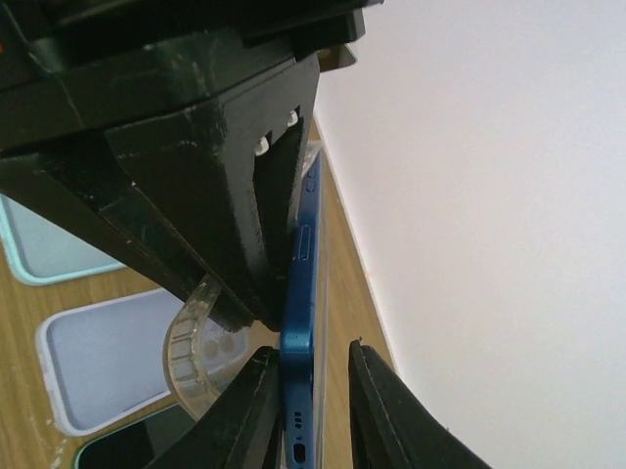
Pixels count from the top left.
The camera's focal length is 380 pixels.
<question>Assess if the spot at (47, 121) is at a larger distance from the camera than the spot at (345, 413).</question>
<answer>nope</answer>
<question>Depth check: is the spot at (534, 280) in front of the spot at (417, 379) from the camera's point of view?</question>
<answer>yep</answer>
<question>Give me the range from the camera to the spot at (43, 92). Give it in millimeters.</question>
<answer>59 mm</answer>
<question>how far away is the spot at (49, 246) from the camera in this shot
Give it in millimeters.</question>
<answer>247 mm</answer>
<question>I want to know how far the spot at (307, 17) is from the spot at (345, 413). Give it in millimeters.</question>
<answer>434 mm</answer>
